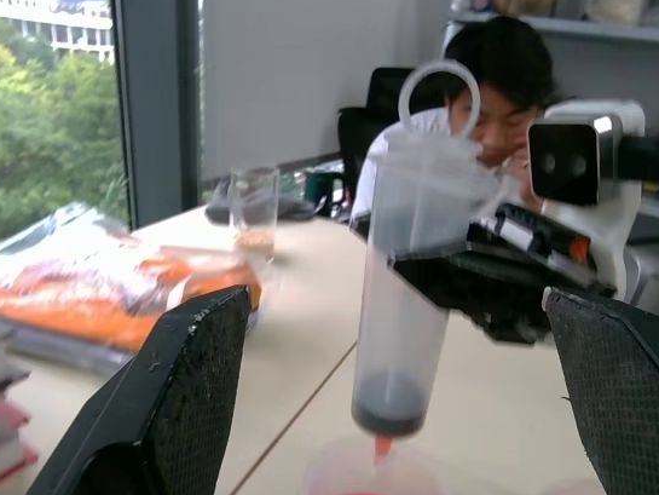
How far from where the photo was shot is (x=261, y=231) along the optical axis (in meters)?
0.660

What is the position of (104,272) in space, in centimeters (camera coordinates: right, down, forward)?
(-21.5, 2.5, 46.6)

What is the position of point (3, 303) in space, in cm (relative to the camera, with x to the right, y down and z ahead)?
(-30.3, 5.2, 45.3)

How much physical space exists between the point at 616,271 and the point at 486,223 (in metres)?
0.063

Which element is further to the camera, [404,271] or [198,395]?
[404,271]

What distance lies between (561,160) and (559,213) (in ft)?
0.095

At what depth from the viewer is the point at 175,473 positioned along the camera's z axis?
2.54 inches

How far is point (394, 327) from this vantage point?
206 millimetres

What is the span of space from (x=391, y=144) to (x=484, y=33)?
79.4 centimetres

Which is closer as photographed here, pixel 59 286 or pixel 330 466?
pixel 330 466

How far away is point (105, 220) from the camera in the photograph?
0.564 m

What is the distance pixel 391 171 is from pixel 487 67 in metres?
0.767

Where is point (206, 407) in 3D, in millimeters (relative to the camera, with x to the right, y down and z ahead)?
(-19, 25, 75)

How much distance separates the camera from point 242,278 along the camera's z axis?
1.562ft

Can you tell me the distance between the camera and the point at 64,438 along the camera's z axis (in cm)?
6.0

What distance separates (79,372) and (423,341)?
353mm

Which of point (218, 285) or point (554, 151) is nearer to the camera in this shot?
point (554, 151)

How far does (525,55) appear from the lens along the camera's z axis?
83.1 cm

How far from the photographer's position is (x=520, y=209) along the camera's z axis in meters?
0.219

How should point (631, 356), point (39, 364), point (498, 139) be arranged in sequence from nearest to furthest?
1. point (631, 356)
2. point (39, 364)
3. point (498, 139)

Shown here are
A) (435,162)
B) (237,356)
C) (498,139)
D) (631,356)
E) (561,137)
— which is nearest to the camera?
(631,356)

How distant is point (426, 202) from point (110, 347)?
344mm

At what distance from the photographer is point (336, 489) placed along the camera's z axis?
0.273 m
